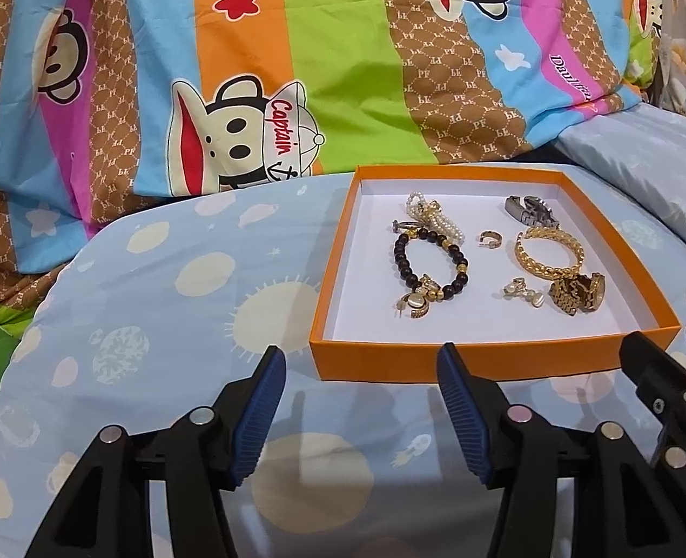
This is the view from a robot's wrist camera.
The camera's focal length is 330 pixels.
[INFO] measured depth of the spot at (194, 306): 8.5 inches
[INFO] camera proximity the spot at (604, 409) vs the spot at (376, 91): the spot at (604, 409)
[INFO] nearer to lens (the spot at (444, 458) / the spot at (76, 308)): the spot at (444, 458)
[INFO] range to the spot at (213, 22): 13.2 inches
[INFO] distance from camera to the spot at (599, 240): 8.1 inches
[INFO] the spot at (76, 308)–the spot at (604, 409) distance: 15.3 inches
[INFO] the spot at (376, 91) distance from the spot at (194, 306): 14.3 inches
